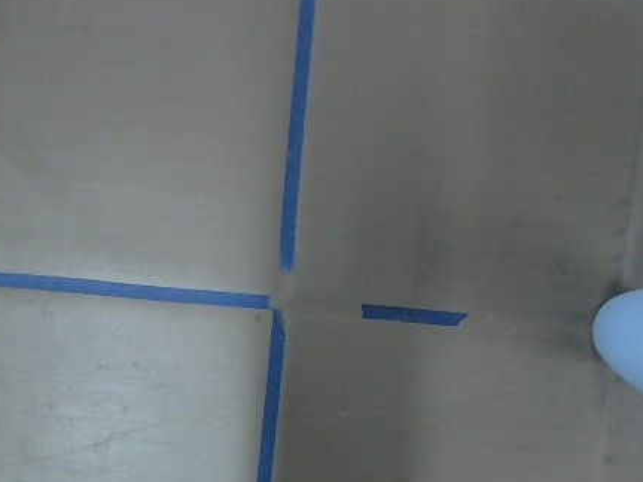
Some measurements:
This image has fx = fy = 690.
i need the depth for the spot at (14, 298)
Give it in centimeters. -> approx. 45.4 centimeters
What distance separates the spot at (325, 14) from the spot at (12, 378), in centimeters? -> approx. 32.2 centimeters
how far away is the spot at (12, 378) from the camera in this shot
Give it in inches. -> approx. 18.0 inches
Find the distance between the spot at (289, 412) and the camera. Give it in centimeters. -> approx. 47.3 centimeters
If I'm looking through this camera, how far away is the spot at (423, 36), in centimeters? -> approx. 46.9 centimeters
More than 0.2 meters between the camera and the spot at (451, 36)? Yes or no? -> yes
